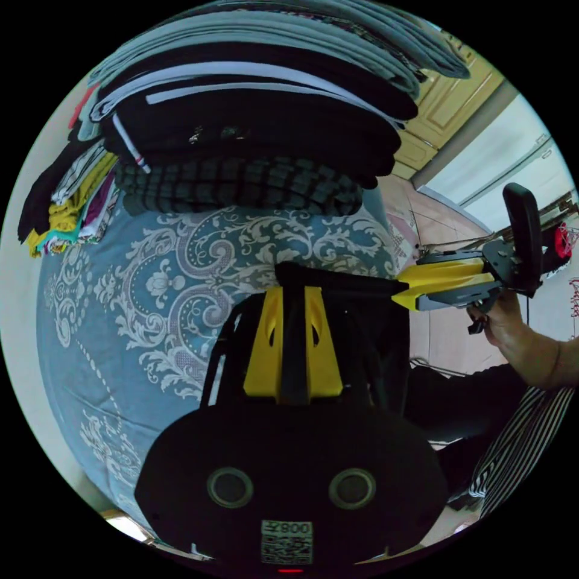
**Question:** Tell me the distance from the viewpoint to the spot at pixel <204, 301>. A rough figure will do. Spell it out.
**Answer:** Twenty-four centimetres

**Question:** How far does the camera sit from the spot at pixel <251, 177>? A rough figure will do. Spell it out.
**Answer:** Twenty-one centimetres

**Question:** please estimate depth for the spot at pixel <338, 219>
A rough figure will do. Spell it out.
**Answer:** Twenty-eight centimetres

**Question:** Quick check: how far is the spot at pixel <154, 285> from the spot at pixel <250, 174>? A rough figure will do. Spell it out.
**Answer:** Twenty-four centimetres

